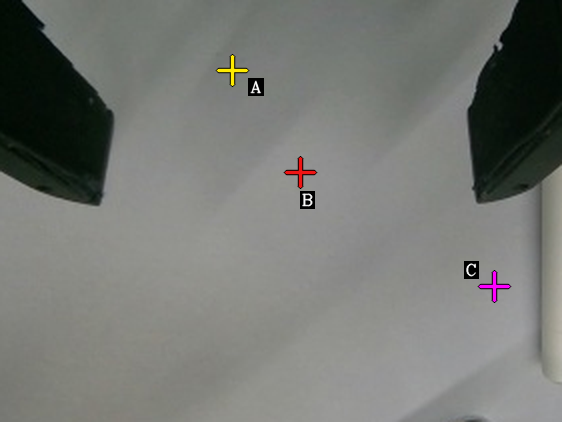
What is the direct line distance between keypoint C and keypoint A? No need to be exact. 11 cm
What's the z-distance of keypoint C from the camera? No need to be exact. 15 cm
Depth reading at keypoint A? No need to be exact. 12 cm
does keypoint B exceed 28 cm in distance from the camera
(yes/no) no
